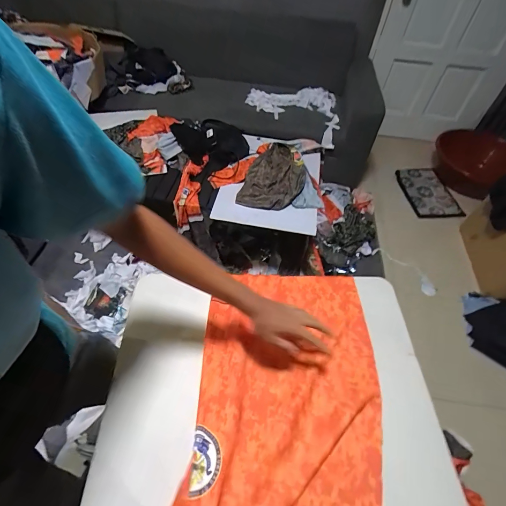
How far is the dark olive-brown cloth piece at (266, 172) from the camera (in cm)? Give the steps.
Endpoints: (284, 144), (254, 208)
Real size: about 30.4 cm
Apparent size = sqrt((284 - 254)^2 + (208 - 144)^2) = 71 px
Focal length: about 310 px
Distance = focal length * real size / apparent size = 310 * 30.4 / 71 = 132.7 cm
